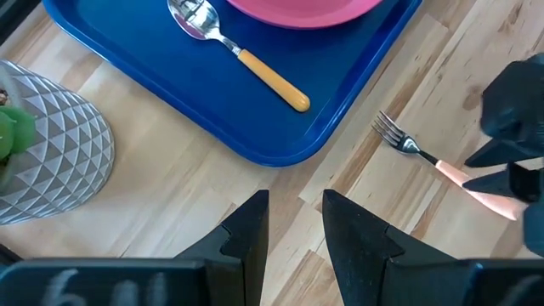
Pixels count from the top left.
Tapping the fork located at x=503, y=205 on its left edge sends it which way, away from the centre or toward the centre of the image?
Away from the centre.

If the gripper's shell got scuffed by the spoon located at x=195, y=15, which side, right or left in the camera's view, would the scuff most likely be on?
Left.

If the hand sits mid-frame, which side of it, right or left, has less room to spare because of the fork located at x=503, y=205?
Right.

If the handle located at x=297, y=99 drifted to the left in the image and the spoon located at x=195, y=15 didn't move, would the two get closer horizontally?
Yes.

